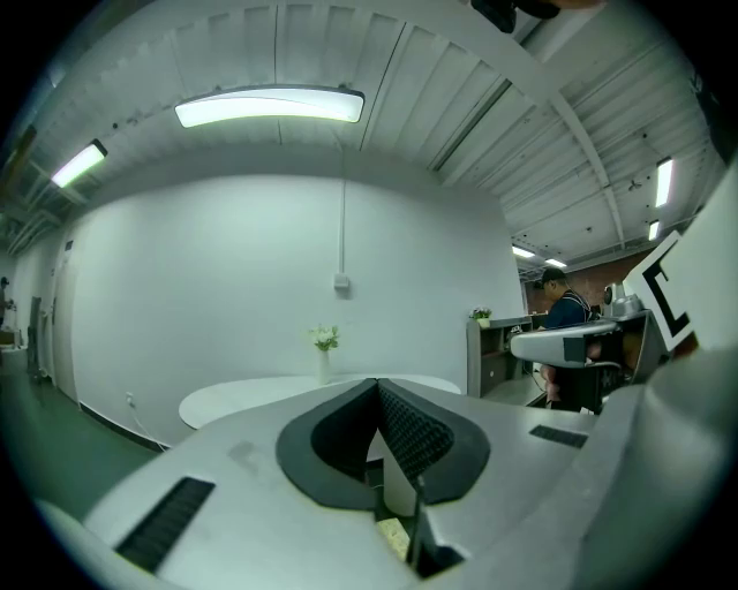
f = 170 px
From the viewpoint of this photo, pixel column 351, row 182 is 46.5 inches away.
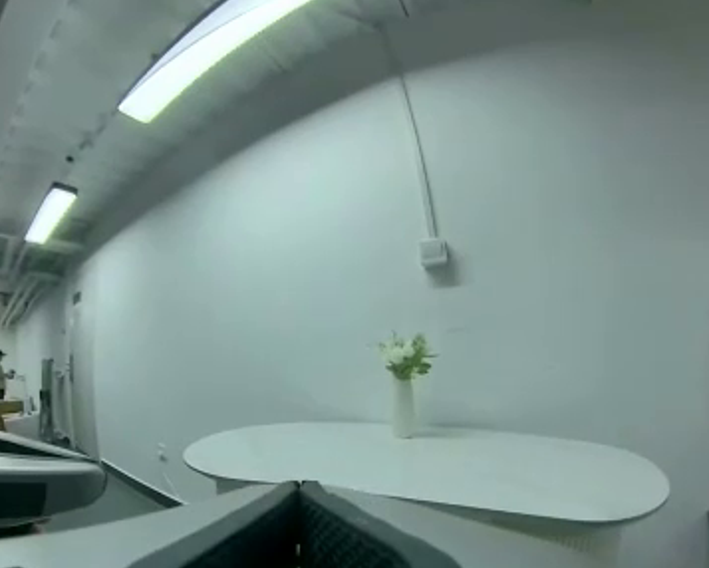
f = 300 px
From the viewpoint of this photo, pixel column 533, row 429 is 30.9 inches away.
